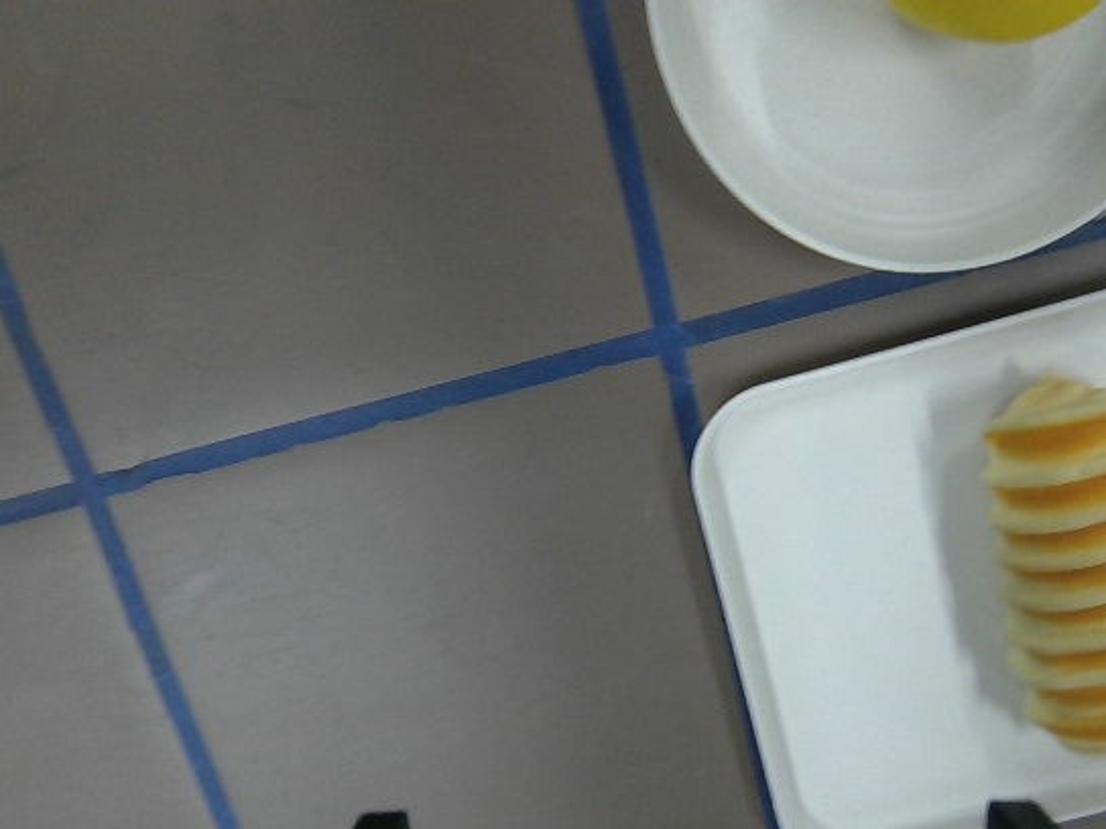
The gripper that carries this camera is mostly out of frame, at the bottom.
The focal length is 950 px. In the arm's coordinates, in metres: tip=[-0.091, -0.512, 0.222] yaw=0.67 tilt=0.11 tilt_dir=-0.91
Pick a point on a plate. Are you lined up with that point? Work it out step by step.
Plate: at (899, 147)
Spot straight below the gripper: (652, 509)
Gap right in the picture ~ 0.092 m
Gap up in the picture ~ 0.136 m
Picture right, in the arm's axes = (cos(yaw), sin(yaw)) = (cos(0.67), sin(0.67)) = (0.784, 0.621)
Picture up, in the arm's axes = (-sin(yaw), cos(yaw)) = (-0.621, 0.784)
Move = gap right * picture right + gap up * picture up = 0.092 * (0.784, 0.621) + 0.136 * (-0.621, 0.784) = (-0.012, 0.164) m
New position = tip + move = (-0.091, -0.512) + (-0.012, 0.164) = (-0.103, -0.348) m
Distance to move = sqrt((-0.012)**2 + 0.164**2) = 0.164 m
Lined up (within 0.02 m)? 0.164 >= 0.02, so no
